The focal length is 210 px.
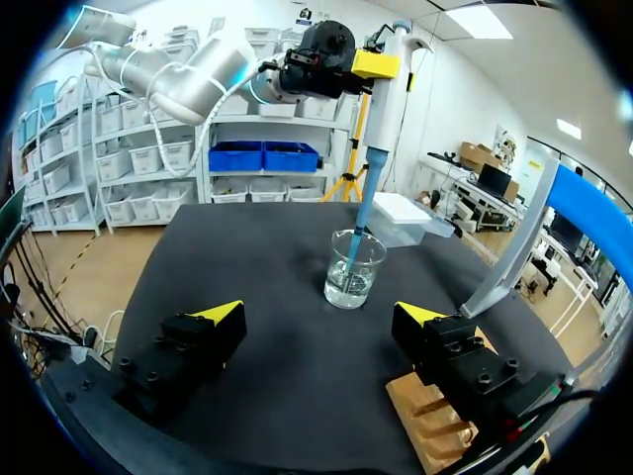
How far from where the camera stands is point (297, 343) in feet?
0.66

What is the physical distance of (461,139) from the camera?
2.44 metres

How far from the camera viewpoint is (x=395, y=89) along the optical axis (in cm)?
14.2

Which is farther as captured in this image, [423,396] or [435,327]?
[423,396]

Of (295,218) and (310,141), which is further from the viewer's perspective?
(310,141)

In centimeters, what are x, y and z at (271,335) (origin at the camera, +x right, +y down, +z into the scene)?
(-5.4, 11.4, 20.5)

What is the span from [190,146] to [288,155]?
2.668ft

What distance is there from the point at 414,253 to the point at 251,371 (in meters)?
0.35

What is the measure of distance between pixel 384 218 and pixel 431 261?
0.13 m

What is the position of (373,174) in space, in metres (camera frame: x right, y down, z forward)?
(0.049, -0.053, 0.186)

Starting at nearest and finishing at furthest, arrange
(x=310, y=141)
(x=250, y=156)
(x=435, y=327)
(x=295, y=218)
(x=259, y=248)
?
1. (x=435, y=327)
2. (x=259, y=248)
3. (x=295, y=218)
4. (x=250, y=156)
5. (x=310, y=141)

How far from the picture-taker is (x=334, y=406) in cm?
14.3

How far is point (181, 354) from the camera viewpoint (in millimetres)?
54

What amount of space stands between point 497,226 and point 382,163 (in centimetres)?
389.1

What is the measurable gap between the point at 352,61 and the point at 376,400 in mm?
319

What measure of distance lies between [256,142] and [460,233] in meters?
2.05

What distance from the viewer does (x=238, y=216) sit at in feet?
1.37

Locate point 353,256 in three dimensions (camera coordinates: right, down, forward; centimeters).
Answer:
(3.6, 2.7, 22.4)

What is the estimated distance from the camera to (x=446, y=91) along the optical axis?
199.6cm

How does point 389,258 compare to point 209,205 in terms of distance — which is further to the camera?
point 209,205

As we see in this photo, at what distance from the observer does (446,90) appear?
1986mm

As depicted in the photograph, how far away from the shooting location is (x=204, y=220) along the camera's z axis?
1.264 ft

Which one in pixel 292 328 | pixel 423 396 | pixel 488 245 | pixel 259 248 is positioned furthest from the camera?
pixel 488 245
